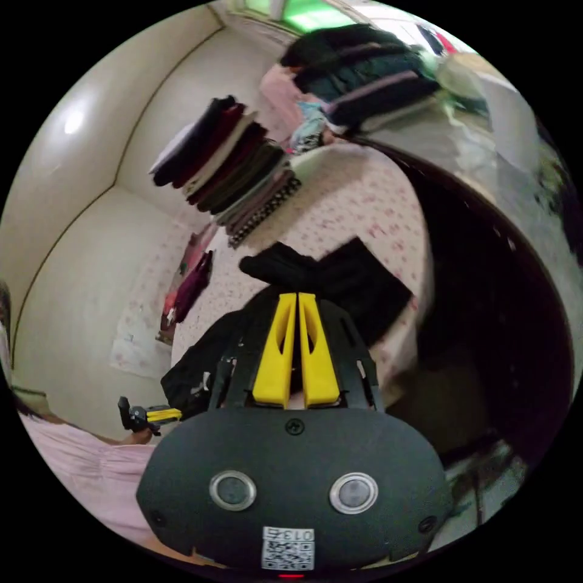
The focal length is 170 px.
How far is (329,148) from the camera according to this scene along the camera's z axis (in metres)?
0.656

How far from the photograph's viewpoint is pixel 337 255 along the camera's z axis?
34.6 cm

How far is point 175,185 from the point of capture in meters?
0.546

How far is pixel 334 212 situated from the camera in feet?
1.443

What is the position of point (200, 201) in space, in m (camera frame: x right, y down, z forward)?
(-0.389, -0.410, 0.623)

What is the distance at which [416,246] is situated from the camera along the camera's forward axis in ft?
0.827

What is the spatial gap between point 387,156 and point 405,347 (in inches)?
21.66

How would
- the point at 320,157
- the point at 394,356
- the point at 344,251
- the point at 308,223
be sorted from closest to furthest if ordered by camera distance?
the point at 394,356, the point at 344,251, the point at 308,223, the point at 320,157

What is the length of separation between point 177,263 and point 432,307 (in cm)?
378.4

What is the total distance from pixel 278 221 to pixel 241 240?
0.896 feet

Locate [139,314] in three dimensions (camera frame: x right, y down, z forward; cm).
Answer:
(-233.5, 28.2, 207.4)

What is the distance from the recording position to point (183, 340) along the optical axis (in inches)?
37.17

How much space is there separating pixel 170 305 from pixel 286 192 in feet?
8.402

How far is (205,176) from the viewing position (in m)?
0.553

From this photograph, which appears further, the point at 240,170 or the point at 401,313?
the point at 240,170

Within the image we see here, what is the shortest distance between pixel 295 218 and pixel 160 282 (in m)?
3.087

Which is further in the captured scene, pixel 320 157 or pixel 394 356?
pixel 320 157

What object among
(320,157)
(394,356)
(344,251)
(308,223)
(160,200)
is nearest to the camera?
(394,356)

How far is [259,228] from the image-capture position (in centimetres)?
74.6

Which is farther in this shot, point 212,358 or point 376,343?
point 212,358

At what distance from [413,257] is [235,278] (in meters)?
0.628

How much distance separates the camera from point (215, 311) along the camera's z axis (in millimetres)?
721

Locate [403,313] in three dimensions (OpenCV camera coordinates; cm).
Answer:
(17.9, 2.7, 23.6)
